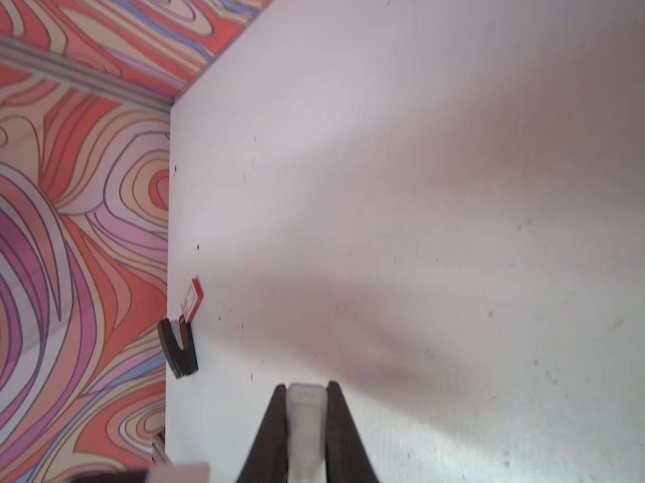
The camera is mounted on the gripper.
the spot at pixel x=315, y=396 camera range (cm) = 7
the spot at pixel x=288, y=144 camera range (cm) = 34
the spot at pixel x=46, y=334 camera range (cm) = 49
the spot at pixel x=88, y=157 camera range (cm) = 54
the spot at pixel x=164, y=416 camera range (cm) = 58
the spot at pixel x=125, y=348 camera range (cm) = 58
